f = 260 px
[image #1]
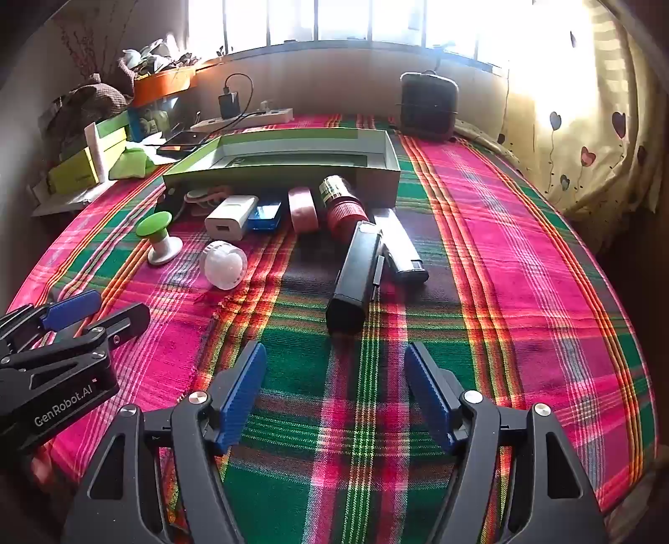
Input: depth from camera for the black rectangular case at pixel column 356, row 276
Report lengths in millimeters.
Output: roughly 129 mm
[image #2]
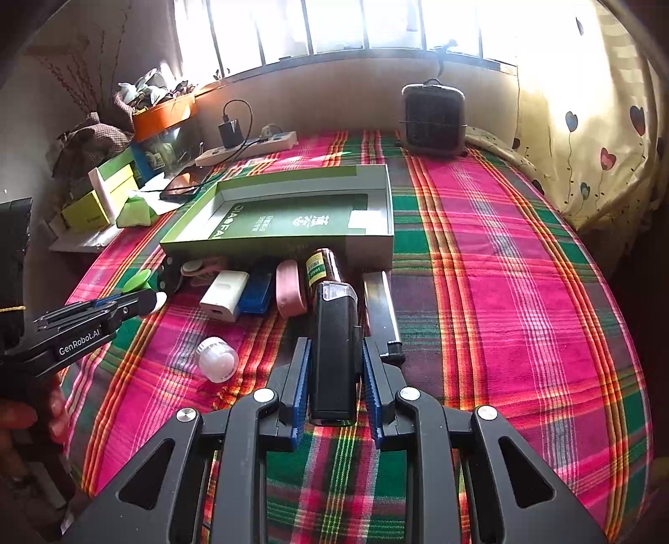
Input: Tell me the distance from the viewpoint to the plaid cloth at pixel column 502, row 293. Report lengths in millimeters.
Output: roughly 182 mm
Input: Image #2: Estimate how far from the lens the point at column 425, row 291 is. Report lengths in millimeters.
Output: roughly 195 mm
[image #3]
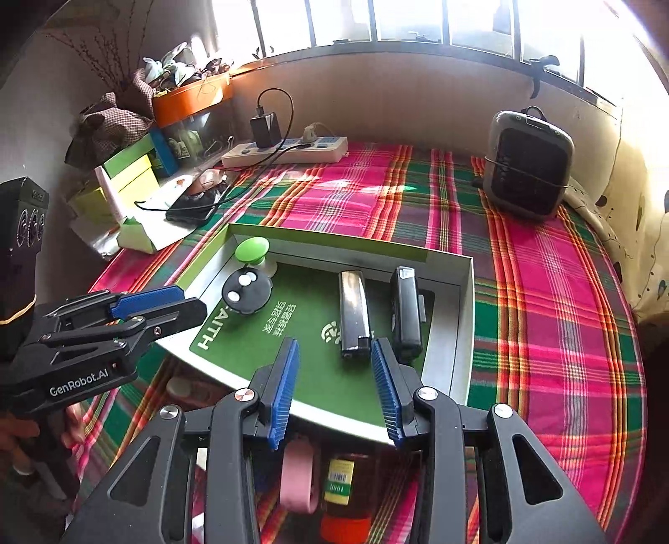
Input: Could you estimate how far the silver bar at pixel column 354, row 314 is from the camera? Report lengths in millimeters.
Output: roughly 193 mm
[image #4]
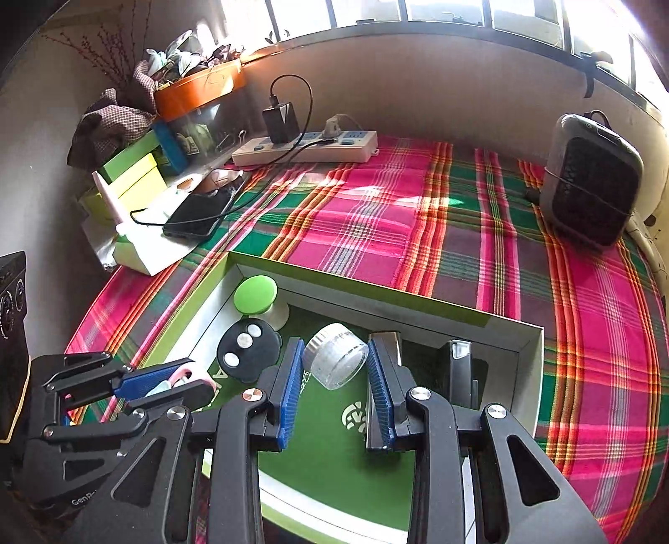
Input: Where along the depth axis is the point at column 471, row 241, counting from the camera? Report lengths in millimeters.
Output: roughly 214 mm
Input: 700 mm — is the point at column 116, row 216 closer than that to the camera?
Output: yes
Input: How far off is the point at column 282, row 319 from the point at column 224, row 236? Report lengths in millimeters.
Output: roughly 153 mm
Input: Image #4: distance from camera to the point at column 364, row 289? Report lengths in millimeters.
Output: roughly 164 mm
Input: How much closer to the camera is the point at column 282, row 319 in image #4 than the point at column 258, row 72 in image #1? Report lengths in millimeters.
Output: 336 mm
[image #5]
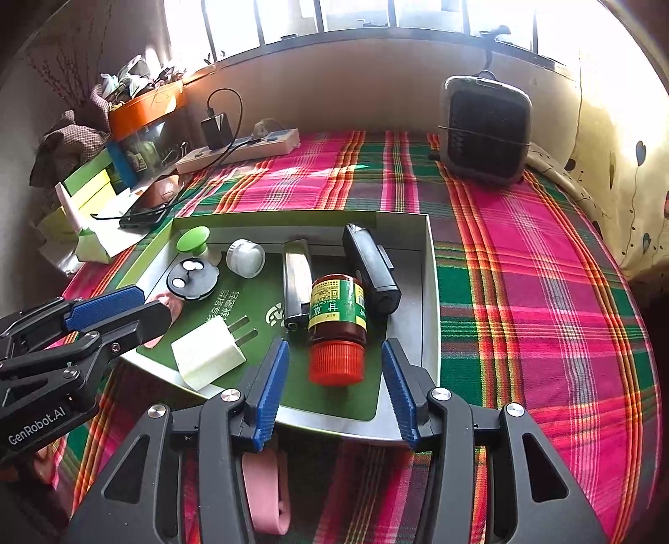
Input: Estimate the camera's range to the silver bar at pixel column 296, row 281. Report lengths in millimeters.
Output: roughly 176 mm
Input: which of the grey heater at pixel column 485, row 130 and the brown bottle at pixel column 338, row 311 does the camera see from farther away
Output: the grey heater
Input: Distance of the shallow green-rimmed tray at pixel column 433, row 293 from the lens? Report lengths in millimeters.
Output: roughly 136 mm
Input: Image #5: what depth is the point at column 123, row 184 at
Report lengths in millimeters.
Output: roughly 459 mm
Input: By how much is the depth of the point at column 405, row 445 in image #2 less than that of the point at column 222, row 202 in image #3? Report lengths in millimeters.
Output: 284 mm
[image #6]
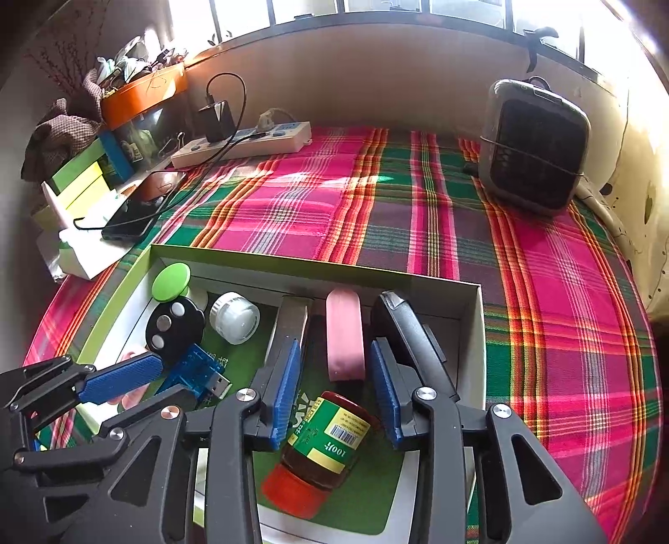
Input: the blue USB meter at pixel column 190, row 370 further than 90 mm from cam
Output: yes
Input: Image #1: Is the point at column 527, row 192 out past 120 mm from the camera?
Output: yes
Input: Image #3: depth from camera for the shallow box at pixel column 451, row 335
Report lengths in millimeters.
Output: roughly 181 mm
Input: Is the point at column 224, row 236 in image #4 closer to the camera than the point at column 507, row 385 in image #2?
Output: no
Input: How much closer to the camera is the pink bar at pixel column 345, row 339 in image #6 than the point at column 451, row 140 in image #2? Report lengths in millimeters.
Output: 240 mm
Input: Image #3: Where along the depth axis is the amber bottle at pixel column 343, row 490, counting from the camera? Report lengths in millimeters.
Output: roughly 100 mm
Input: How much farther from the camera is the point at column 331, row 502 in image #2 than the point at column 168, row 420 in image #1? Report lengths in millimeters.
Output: 40 mm
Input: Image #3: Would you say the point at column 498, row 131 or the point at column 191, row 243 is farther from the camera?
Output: the point at column 191, row 243
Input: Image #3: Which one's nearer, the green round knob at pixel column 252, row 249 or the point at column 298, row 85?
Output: the green round knob at pixel column 252, row 249
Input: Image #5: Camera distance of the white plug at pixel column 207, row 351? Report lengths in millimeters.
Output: roughly 134 mm
